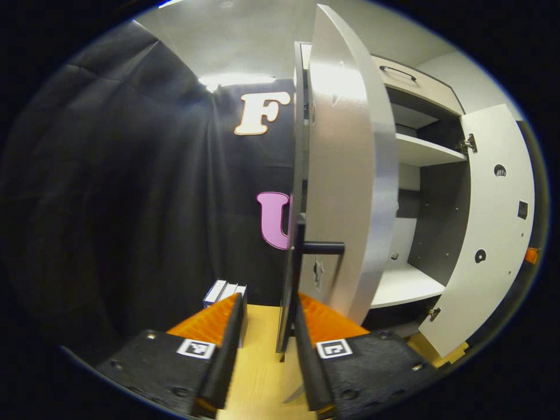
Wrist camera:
In the actual world, the pale wooden floor at x=260, y=349 is how far from the surface at x=255, y=125? about 41.5 cm
In the actual world, the surface at x=221, y=111 is how far from the surface at x=279, y=228? about 28.1 cm
In the actual world, the surface at x=194, y=289 is how far from the surface at x=195, y=150? about 29.2 cm
In the actual world, the surface at x=304, y=343 is how far from the surface at x=202, y=330? about 5.0 cm
distance from camera to the surface at x=279, y=228? about 29.9 cm
